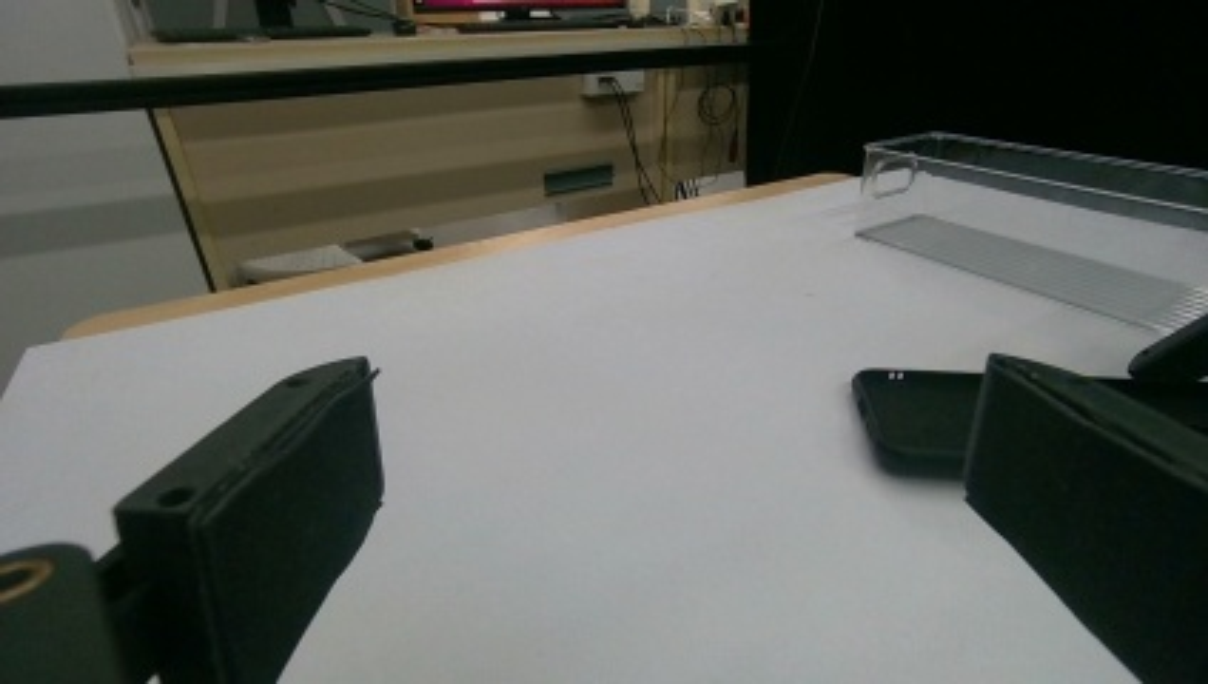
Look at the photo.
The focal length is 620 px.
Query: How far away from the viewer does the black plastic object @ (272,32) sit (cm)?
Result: About 142.7 cm from the camera.
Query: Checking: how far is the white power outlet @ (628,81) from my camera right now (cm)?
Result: It's about 161.1 cm away.
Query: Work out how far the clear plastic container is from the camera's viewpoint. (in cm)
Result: I'd estimate 35.6 cm.
